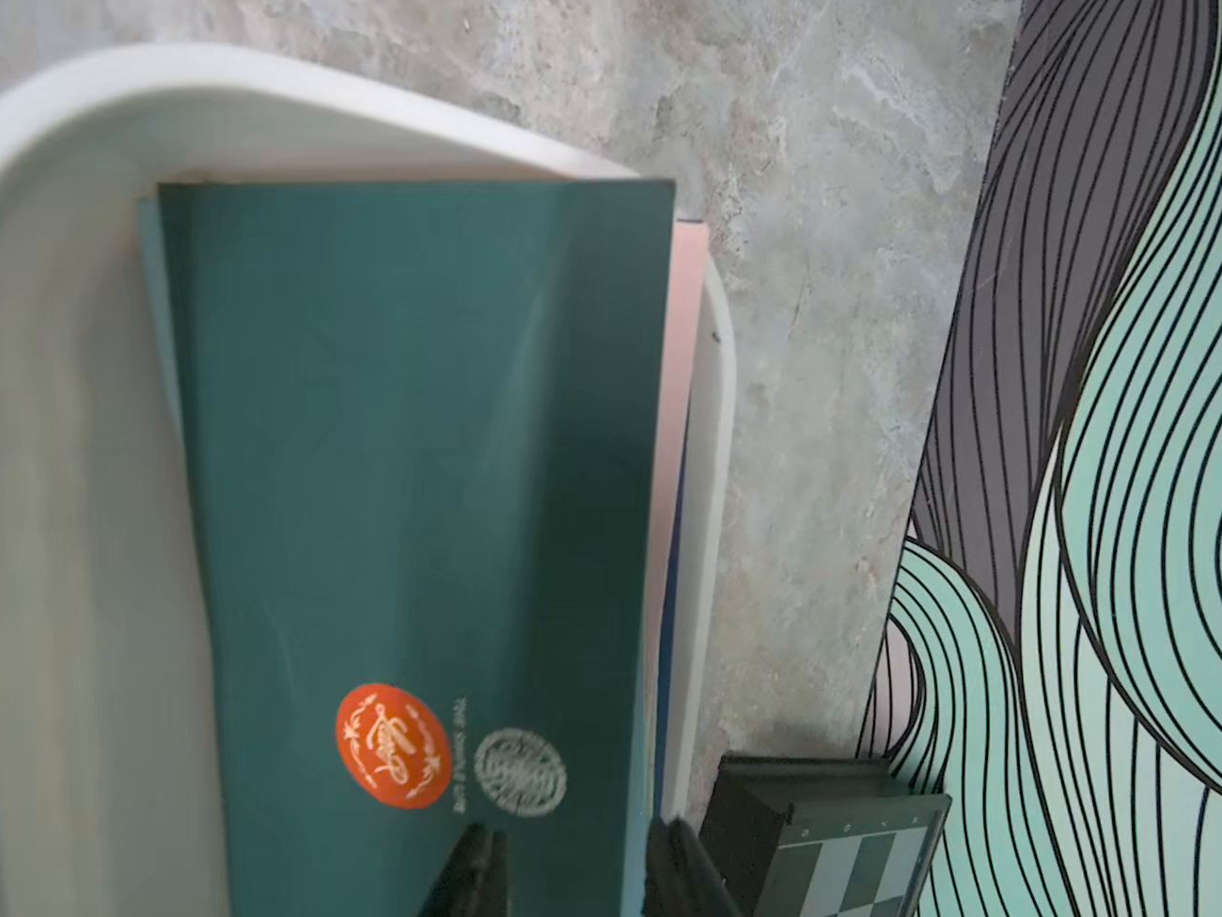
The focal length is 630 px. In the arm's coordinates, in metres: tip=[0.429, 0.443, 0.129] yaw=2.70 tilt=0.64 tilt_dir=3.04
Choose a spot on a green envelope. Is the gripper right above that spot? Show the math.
Green envelope: pixel (408, 474)
Where the gripper would land: (434, 696)
Gap right in the image ≈ -0.001 m
Gap up in the image ≈ 0.045 m
Image right, in the arm's axes = (cos(yaw), sin(yaw)) = (cos(2.70), sin(2.70)) = (-0.904, 0.427)
Image up, in the arm's axes = (-sin(yaw), cos(yaw)) = (-0.427, -0.904)
Move = gap right × image right + gap up × image up = -0.001 × (-0.904, 0.427) + 0.045 × (-0.427, -0.904) = (-0.018, -0.041) m
Target = tip + move = (0.429, 0.443) + (-0.018, -0.041) = (0.411, 0.402) m
Distance to move = √((-0.018)² + (-0.041)²) = 0.045 m
Lined up (within 0.02 m)? 0.045 ≥ 0.02, so no
